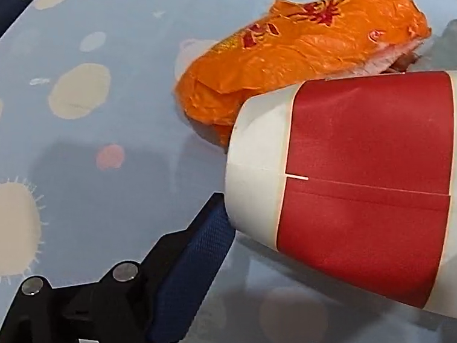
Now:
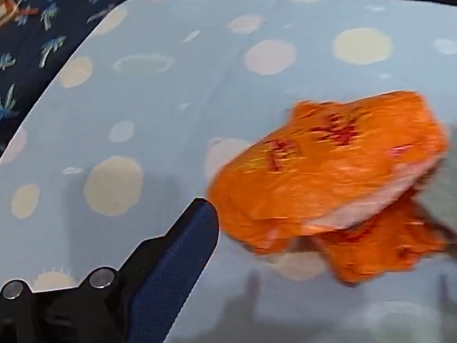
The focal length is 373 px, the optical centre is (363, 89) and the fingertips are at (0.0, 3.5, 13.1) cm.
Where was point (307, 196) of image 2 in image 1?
[281, 67]
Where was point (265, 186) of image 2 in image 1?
[236, 60]
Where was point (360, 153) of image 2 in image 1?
[340, 31]
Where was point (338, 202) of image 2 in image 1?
[314, 73]
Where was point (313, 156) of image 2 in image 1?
[289, 33]
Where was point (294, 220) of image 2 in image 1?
[265, 90]
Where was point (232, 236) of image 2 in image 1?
[199, 121]
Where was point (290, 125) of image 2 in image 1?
[266, 16]
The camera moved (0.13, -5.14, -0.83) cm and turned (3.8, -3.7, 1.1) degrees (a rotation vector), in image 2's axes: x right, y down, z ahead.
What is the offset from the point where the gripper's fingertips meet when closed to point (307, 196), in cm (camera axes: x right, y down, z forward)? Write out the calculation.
In image 1: (281, 67)
Lens distortion: small
Corrected for the turn = (281, 67) rotated by (-3.8, 3.7, -1.1) degrees = (306, 93)
Parallax in y = 93 - 196 = -103 px
Pixels from centre = 93 - 89 = 4 px
Depth = (focal length * move down - pixels from centre * move ahead) / parallax = (373 * (-5.14) - 4 * (-0.83)) / (-103) = (-1917.22 - (-3.32)) / (-103) = -1913.9 / (-103) = 18.6 cm
Right of the camera ≈ -2.9 cm
Down from the camera ≈ 5.6 cm
From the fingertips = (right, down, depth) - fingertips = (-2.9, 5.6, 18.6) - (0.0, 3.5, 13.1) = (-2.9, 2.1, 5.5) cm
Between the fingers? no
